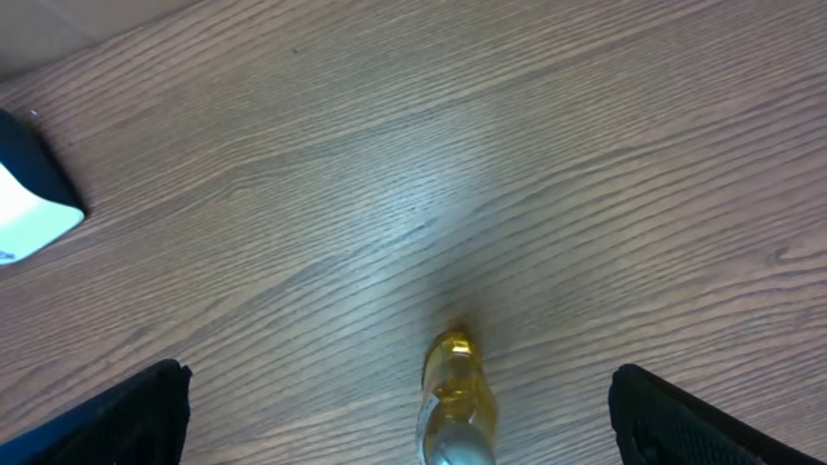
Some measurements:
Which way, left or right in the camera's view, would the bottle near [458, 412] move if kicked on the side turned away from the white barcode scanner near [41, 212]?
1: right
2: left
2
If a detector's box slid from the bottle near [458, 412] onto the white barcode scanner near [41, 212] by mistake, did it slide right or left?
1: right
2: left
2
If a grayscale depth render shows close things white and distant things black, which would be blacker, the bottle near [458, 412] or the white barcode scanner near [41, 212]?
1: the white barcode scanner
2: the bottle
1
